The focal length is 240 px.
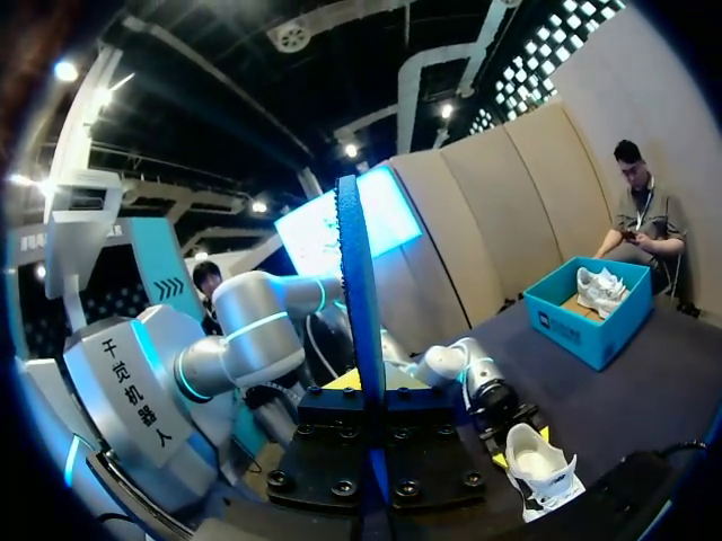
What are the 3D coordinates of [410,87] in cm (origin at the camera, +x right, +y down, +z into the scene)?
(63.0, -366.5, 346.8)

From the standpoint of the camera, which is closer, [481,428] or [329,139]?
[481,428]

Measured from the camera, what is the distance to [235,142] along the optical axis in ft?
9.875

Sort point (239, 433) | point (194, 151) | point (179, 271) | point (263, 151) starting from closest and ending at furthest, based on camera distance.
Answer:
point (239, 433) < point (179, 271) < point (194, 151) < point (263, 151)

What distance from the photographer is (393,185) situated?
1.799 metres

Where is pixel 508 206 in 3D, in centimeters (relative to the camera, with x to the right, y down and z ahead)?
(134.6, -72.5, 210.4)

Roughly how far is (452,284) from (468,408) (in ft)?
5.173

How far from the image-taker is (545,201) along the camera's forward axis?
1.977 metres

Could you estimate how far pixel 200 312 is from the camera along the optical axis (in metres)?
2.013

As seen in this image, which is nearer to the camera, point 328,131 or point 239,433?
point 239,433

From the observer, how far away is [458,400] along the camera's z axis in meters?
0.590

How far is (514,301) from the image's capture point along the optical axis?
2309mm

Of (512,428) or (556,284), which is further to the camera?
(556,284)

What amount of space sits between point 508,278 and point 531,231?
1.904 ft

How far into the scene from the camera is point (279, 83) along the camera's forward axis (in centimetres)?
247.2

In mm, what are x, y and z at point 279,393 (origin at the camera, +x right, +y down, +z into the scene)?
(-602, 717, 1243)

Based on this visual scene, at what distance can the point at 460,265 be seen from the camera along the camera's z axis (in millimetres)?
2033

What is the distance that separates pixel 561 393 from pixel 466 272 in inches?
68.36

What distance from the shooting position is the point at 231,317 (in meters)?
0.328

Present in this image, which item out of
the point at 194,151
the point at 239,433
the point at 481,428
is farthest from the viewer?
the point at 194,151

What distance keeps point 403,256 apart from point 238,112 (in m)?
3.347

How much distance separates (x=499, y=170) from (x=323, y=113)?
3.379 m

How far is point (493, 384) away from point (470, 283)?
173.4cm
